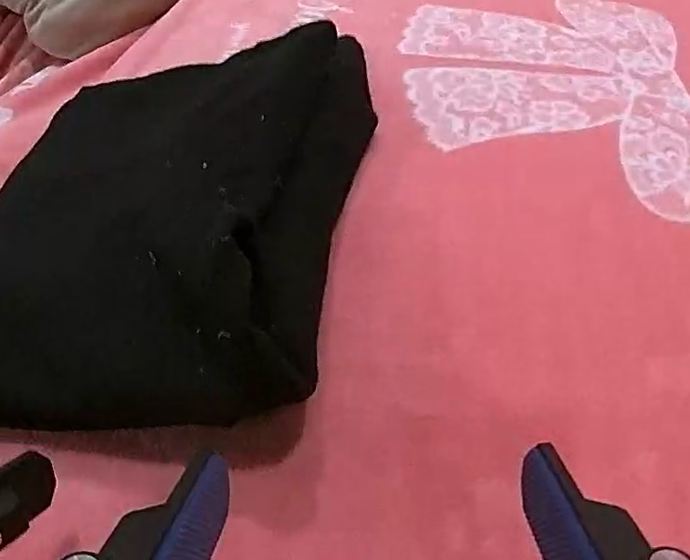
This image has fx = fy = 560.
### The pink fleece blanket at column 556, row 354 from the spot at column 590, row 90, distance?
19.1 cm

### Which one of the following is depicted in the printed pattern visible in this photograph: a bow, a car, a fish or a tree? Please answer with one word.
Bow

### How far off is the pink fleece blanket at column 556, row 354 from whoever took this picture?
20.0 cm

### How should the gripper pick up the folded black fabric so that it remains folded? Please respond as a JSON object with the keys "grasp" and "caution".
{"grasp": "Close the jaws around all of the folded layers together at one edge", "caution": "Lift slowly and support the fabric, as gripping only one layer may unfold it"}

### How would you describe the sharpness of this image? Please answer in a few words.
Somewhat soft, with limited fine detail

